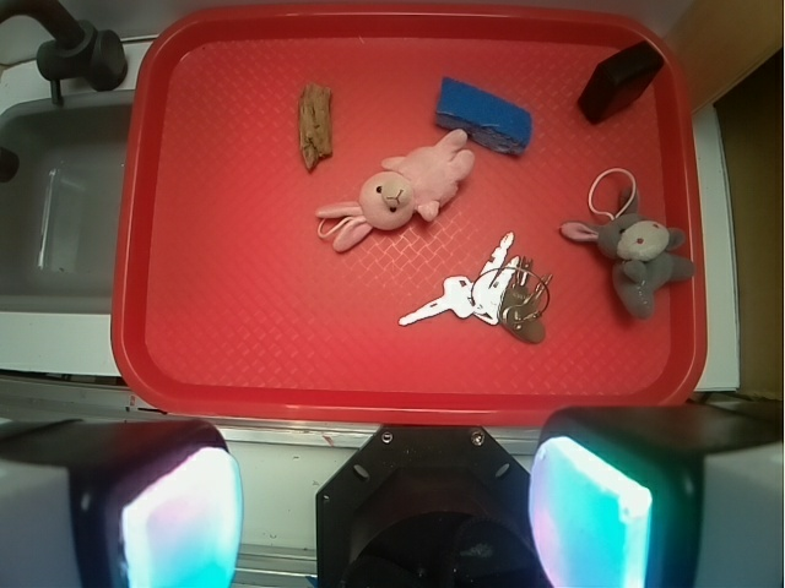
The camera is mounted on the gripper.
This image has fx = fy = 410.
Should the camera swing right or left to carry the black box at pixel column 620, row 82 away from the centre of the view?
left
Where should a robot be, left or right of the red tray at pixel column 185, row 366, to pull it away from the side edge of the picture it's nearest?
right
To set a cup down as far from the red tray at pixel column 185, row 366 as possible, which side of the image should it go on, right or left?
right
